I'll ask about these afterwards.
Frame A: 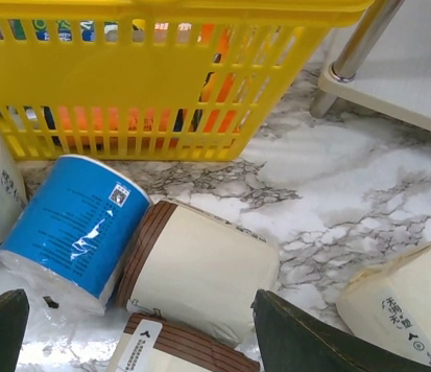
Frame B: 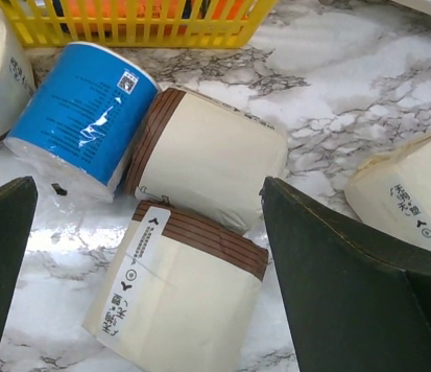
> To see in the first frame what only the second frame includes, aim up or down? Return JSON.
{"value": "down"}
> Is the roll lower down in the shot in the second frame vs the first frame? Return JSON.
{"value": "no"}
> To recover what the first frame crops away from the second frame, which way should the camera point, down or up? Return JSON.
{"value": "down"}
